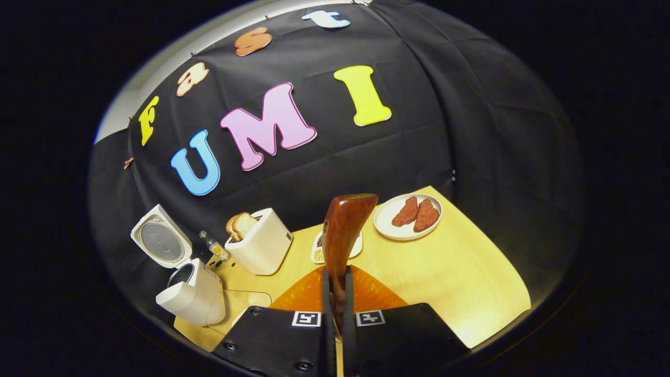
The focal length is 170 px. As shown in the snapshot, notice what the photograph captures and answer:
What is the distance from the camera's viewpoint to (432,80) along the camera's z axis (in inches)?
19.49

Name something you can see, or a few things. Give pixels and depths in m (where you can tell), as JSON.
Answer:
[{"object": "white plate", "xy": [390, 222], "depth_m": 0.459}, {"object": "white toaster", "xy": [260, 246], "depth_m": 0.427}, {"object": "small bottle", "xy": [213, 246], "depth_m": 0.571}, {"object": "wooden spoon", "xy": [343, 235], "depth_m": 0.104}, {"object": "divided dish", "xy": [317, 248]}]

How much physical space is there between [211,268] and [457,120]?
1.39m

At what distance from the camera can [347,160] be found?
2.133ft

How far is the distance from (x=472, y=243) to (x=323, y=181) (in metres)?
0.57

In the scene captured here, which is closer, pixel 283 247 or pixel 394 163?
pixel 283 247

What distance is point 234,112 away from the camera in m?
0.54

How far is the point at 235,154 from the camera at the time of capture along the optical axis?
620 mm

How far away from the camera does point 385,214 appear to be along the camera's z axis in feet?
1.63

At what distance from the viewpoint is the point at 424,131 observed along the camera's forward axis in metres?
0.61

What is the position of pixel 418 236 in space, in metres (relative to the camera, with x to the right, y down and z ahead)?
(0.197, 0.118, 0.354)

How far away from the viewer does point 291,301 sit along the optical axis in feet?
0.26

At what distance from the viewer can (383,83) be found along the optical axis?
0.53m

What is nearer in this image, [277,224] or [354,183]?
[277,224]

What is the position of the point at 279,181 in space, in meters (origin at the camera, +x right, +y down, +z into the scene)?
(-0.234, -0.050, 0.676)

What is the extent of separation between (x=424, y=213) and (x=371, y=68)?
25.77 inches

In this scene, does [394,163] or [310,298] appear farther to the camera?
[394,163]

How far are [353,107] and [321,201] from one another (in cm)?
45.7
